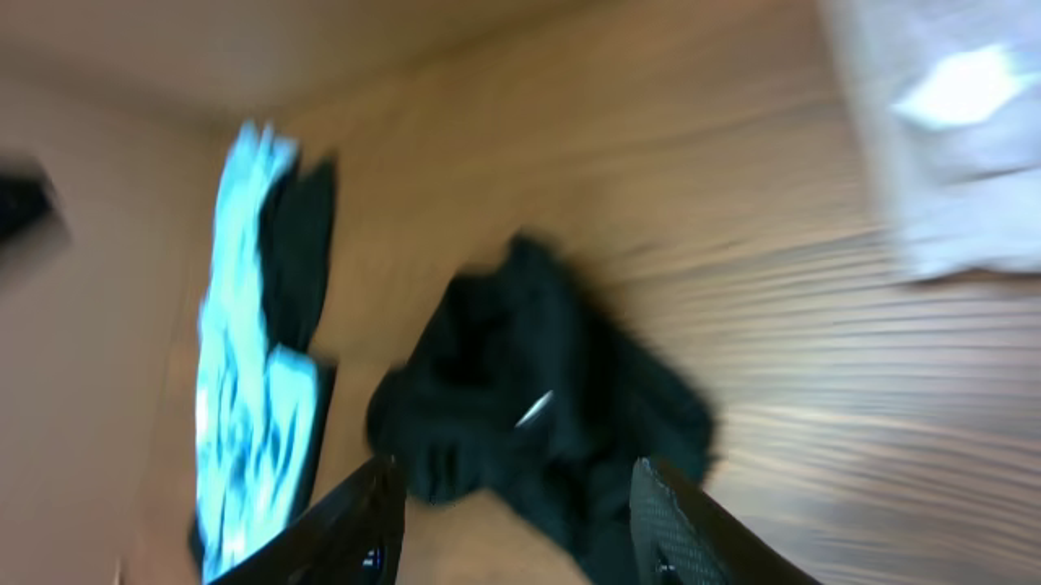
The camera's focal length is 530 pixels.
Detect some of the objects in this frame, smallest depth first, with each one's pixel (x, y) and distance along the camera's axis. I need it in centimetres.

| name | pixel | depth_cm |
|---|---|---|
| clear plastic bag | [945, 95] | 28.0 |
| black cloth | [518, 385] | 40.8 |
| light blue cloth | [256, 410] | 64.9 |

